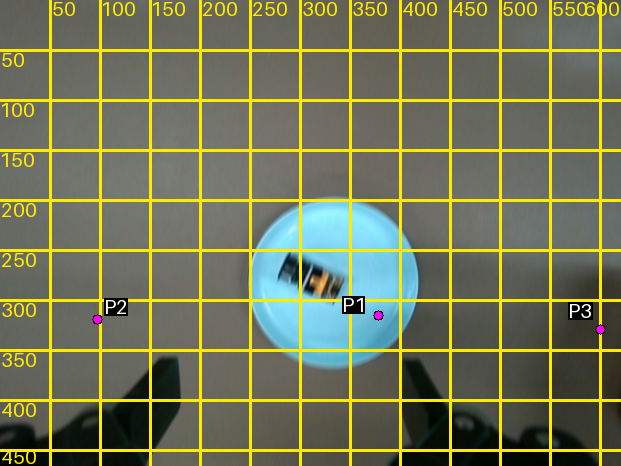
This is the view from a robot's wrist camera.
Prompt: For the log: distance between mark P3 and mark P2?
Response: 58.6 cm.

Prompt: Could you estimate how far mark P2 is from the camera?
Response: 43.1 cm.

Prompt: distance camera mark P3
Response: 43.8 cm.

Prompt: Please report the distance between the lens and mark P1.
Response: 42.9 cm.

